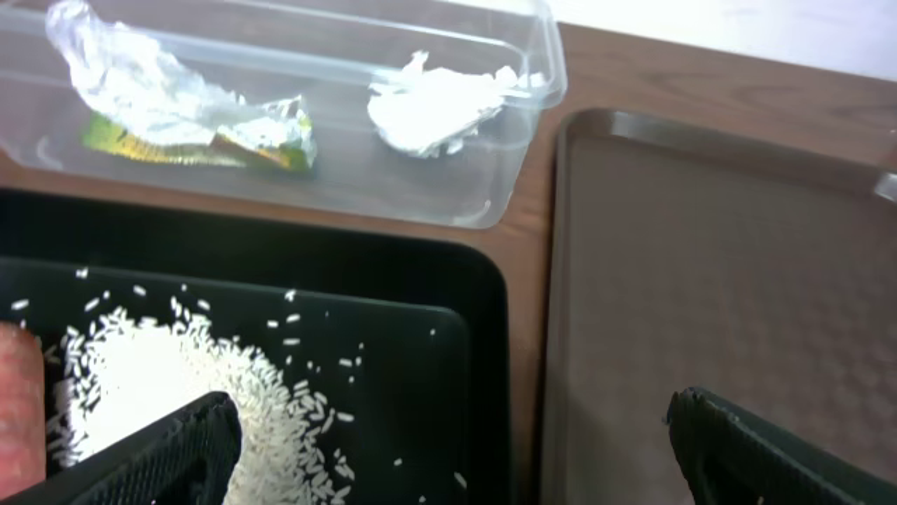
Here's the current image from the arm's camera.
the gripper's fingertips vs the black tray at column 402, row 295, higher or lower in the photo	lower
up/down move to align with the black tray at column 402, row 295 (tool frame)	down: 0.049 m
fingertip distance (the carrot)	0.158 m
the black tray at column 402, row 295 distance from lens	0.232 m
